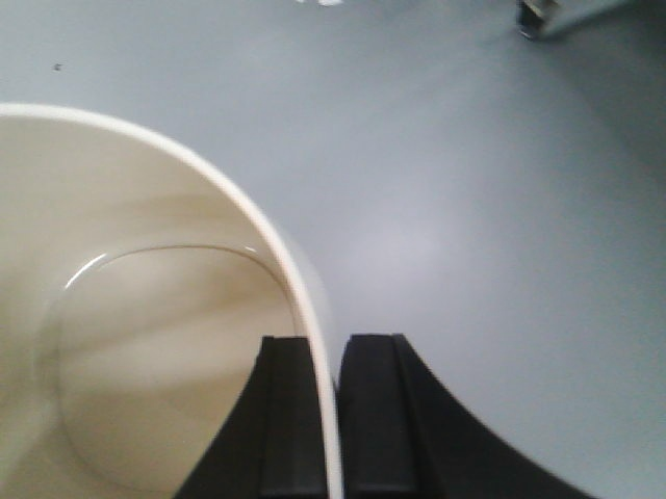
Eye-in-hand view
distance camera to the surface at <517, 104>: 131 centimetres
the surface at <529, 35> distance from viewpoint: 140 centimetres
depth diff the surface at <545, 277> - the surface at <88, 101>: -34 centimetres
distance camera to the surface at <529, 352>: 104 centimetres
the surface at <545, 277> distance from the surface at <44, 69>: 147 centimetres
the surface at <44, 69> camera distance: 151 centimetres
